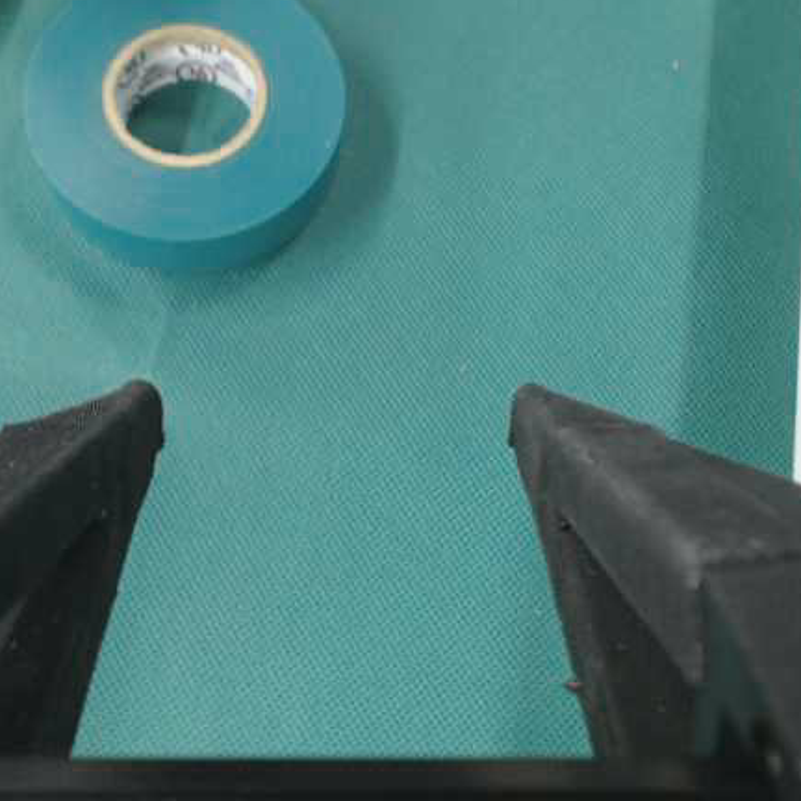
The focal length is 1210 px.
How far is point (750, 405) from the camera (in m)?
0.27
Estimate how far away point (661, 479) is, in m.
0.11
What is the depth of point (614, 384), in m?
0.27
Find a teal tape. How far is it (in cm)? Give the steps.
Position in the image: (156, 208)
Edge pixels: (26, 117), (343, 117)
Size in pixels = 343 - 26 = 317 px
Real size ≈ 7.0 cm
Distance from the camera = focal length × real size / size in pixels = 1210 × 7.0 / 317 = 26.7 cm
